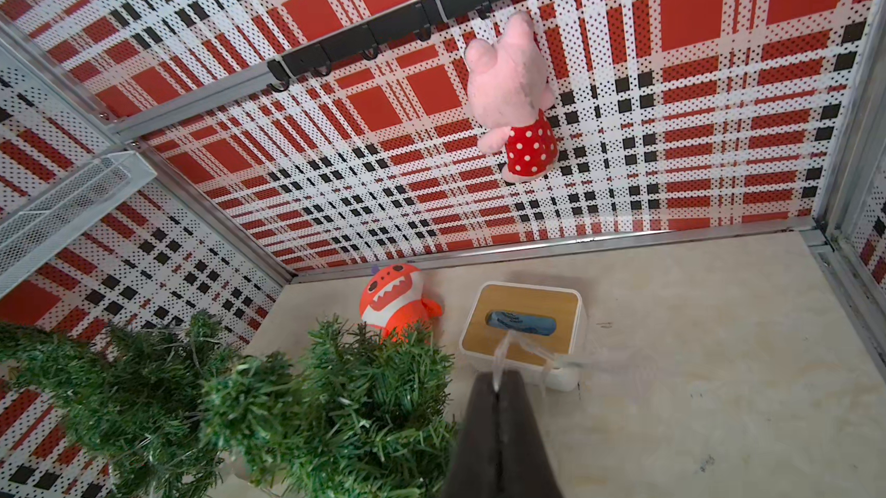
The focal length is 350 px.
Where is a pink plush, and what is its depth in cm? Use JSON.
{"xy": [510, 95], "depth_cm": 42.7}
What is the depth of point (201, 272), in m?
0.803
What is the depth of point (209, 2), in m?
0.500
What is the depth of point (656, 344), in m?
0.512
